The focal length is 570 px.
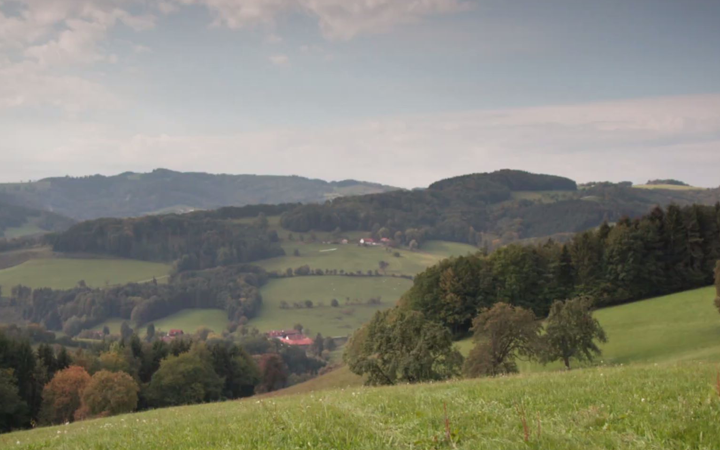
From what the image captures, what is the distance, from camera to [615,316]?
2878 inches

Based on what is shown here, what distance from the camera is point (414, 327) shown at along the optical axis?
157 feet

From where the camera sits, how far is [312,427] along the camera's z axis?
11442 millimetres

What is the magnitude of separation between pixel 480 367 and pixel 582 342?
9.86 metres

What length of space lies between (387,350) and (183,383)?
136ft

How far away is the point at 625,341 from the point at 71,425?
55.2 meters

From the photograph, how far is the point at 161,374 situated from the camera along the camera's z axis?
77259mm

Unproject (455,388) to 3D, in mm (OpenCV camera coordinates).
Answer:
(2861, 4946, 17156)

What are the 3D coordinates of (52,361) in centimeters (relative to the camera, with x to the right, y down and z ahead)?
(-4156, 1854, 7568)

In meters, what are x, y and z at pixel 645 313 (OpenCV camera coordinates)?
(35.26, 10.99, 70.93)

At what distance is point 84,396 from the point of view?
60147 millimetres

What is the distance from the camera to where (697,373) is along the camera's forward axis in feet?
54.4

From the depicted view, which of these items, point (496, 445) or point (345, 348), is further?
point (345, 348)

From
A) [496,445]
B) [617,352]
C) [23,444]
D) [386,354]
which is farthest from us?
[617,352]

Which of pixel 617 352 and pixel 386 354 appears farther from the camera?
pixel 617 352

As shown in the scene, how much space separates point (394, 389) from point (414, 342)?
26349 millimetres

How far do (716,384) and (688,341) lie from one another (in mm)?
48753

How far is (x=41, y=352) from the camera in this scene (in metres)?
75.6

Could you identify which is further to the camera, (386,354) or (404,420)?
(386,354)

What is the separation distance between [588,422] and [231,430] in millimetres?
7155

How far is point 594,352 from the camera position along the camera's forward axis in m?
53.9

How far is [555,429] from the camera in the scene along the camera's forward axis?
10.1 m

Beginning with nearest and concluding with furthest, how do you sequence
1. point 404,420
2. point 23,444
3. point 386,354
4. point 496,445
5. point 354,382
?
point 496,445 → point 404,420 → point 23,444 → point 386,354 → point 354,382
